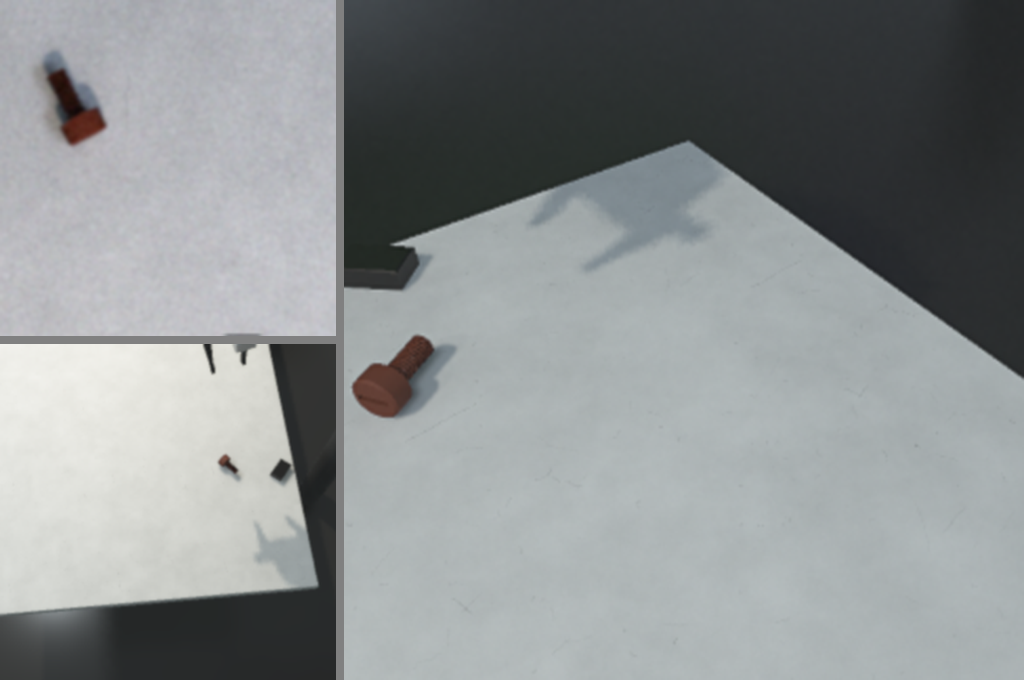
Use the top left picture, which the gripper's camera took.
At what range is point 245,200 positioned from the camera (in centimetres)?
39.7

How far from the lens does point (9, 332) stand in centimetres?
36.9

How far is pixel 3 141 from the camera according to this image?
1.211 feet

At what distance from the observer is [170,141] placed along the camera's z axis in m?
0.39
